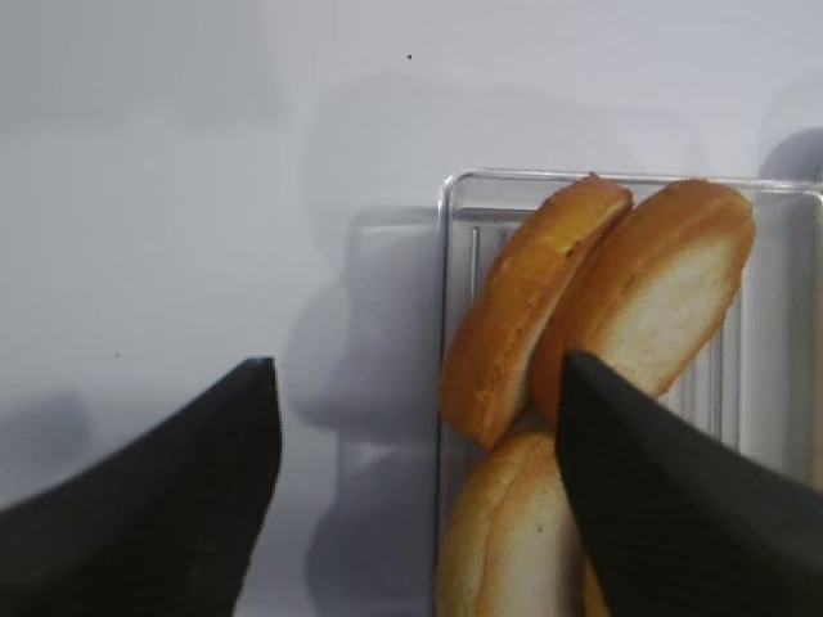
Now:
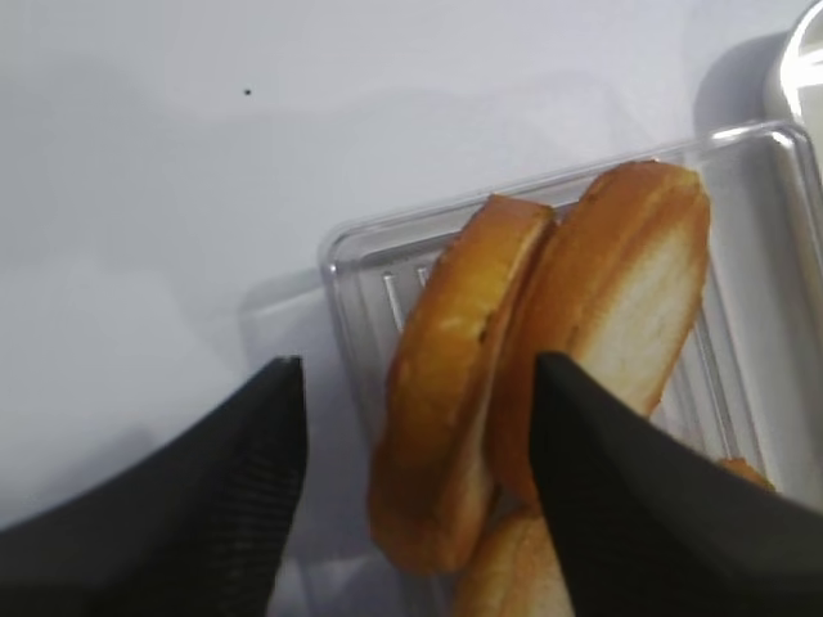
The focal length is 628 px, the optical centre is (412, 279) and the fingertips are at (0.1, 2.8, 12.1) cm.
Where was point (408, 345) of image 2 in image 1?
[513, 246]
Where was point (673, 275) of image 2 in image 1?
[710, 279]
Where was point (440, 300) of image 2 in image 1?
[543, 223]
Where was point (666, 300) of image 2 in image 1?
[699, 298]
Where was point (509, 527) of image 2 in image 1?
[527, 436]
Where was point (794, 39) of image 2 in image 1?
out of view
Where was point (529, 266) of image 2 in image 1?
[609, 226]
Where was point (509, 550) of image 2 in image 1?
[524, 449]
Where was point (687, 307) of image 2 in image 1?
[712, 318]
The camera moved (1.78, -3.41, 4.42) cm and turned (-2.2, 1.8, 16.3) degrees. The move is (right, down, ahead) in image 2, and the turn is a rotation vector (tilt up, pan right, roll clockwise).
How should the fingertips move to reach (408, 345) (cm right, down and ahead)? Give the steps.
In image 1: (513, 246)
Lens distortion: small
Corrected for the turn = (513, 246) rotated by (2.2, -1.8, -16.3) degrees = (477, 198)
Disparity in y = 198 - 345 = -147 px
Pixels from centre = 198 - 279 = -81 px
Depth = (focal length * move down - pixels from centre * move ahead) / disparity = (628 * (-3.41) - (-81) * 4.42) / (-147) = (-2141.48 - (-358.02)) / (-147) = -1783.46 / (-147) = 12.1 cm
Right of the camera = (x - centre x) * depth / focal length = (408 - 412) * 12.1 / 628 = -0.1 cm
Down from the camera = (y - centre y) * depth / focal length = (345 - 279) * 12.1 / 628 = 1.3 cm
Offset = (right, down, depth) - fingertips = (-0.1, 1.3, 12.1) - (0.1, 2.8, 12.1) = (-0.2, -1.5, 0.0) cm
Is that point where the fingertips would close? maybe
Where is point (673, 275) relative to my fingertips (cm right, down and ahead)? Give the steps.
In image 1: (710, 279)
Lens distortion: small
Corrected for the turn = (710, 279) rotated by (2.2, -1.8, -16.3) degrees = (672, 175)
Disparity in y = 175 - 275 = -100 px
Pixels from centre = 175 - 279 = -104 px
Depth = (focal length * move down - pixels from centre * move ahead) / disparity = (628 * (-3.41) - (-104) * 4.42) / (-100) = (-2141.48 - (-459.68)) / (-100) = -1681.8 / (-100) = 16.8 cm
Right of the camera = (x - centre x) * depth / focal length = (673 - 412) * 16.8 / 628 = 7.0 cm
Down from the camera = (y - centre y) * depth / focal length = (275 - 279) * 16.8 / 628 = -0.1 cm
Offset = (right, down, depth) - fingertips = (7.0, -0.1, 16.8) - (0.1, 2.8, 12.1) = (6.9, -2.9, 4.7) cm
Is that point where the fingertips would close? no
